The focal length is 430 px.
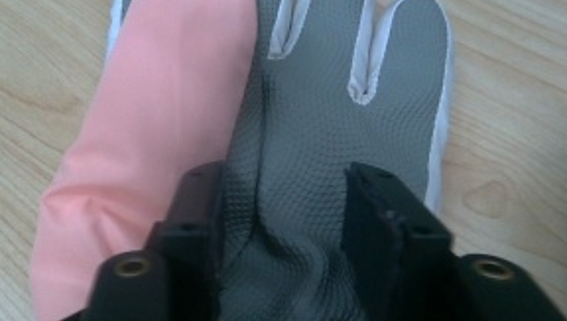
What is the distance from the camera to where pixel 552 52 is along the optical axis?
0.17 meters

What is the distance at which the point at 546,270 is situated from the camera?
0.422 ft

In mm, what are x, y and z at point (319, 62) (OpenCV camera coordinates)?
(10, -28, 126)

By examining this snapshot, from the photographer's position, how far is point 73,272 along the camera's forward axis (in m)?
0.08

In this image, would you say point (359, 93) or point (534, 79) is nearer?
point (359, 93)

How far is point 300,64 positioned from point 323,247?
2.24 inches

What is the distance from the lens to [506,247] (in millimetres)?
131

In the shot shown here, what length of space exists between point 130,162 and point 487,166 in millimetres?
112

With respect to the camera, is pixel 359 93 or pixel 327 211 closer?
pixel 327 211

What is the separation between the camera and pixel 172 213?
0.08 metres

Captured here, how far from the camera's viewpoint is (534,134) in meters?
0.15

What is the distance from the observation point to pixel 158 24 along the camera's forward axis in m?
0.11

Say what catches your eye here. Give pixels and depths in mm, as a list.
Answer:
- pink-and-grey glove [270, 130]: 108 mm

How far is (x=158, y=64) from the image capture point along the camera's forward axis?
10.2cm

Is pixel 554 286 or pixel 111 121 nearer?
pixel 111 121

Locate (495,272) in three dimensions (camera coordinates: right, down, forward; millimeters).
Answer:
(34, 18, 71)

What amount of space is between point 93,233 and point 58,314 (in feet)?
0.06

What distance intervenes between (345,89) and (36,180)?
3.99 inches
